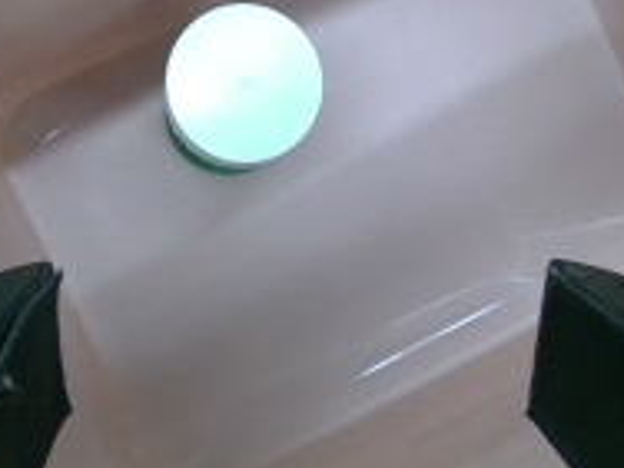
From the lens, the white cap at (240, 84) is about 18.1 cm away.
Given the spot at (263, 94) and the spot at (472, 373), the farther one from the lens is the spot at (472, 373).
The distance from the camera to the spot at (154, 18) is 22.9 cm.
